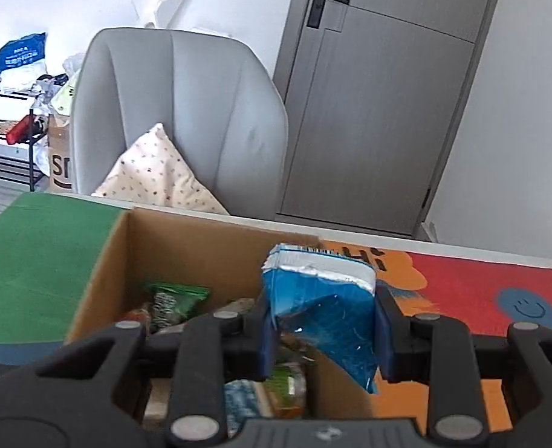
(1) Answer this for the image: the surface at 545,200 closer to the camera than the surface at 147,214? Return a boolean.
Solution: False
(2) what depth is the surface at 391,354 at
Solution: Depth: 9.9 centimetres.
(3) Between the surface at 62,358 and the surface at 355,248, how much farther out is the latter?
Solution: It's 46.8 centimetres deeper.
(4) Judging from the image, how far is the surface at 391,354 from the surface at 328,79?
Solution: Estimated: 187.0 centimetres.
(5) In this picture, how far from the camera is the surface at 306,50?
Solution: The camera is 177.9 centimetres from the surface at 306,50.
